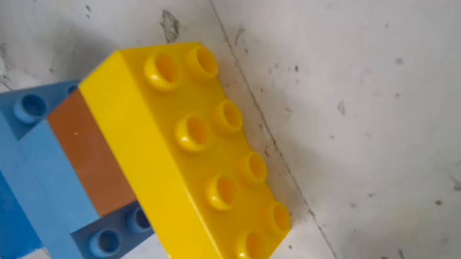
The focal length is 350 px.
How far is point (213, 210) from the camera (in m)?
0.092
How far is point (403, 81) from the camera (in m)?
0.088
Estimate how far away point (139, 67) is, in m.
0.087
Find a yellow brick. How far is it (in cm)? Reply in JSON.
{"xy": [168, 118], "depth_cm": 9.0}
